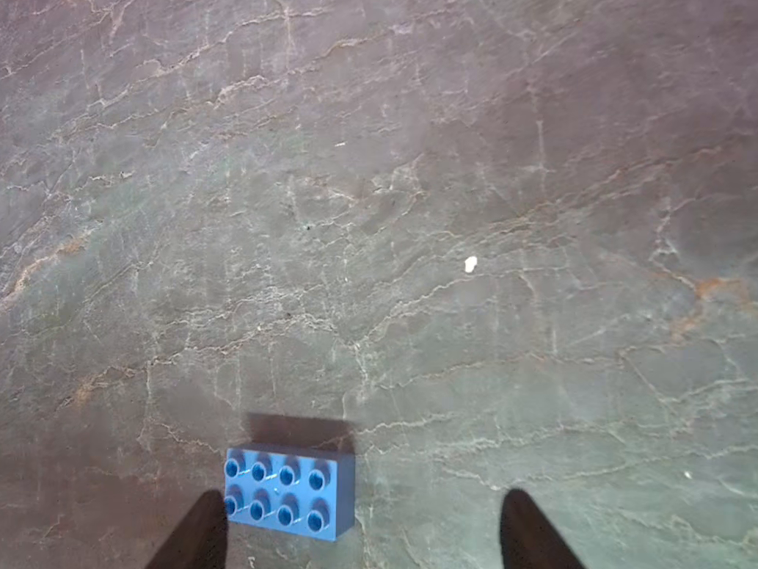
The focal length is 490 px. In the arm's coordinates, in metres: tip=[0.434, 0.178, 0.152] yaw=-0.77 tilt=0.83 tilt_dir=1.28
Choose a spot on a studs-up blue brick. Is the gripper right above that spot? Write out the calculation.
Studs-up blue brick: at (285, 490)
Going straight down, the gripper lands at: (505, 442)
Offset right in the image ≈ -0.098 m
Offset up in the image ≈ -0.024 m
Image right, in the arm's axes = (cos(yaw), sin(yaw)) = (cos(-0.77), sin(-0.77)) = (0.718, -0.696)
Image up, in the arm's axes = (-sin(yaw), cos(yaw)) = (0.696, 0.718)
Move = offset right * image right + offset up * image up = -0.098 * (0.718, -0.696) + (-0.024) * (0.696, 0.718) = (-0.087, 0.051) m
Target = tip + move = (0.434, 0.178) + (-0.087, 0.051) = (0.347, 0.229) m
Distance to move = sqrt((-0.087)^2 + 0.051^2) = 0.101 m
Lined up (within 0.02 m)? 0.101 >= 0.02, so no
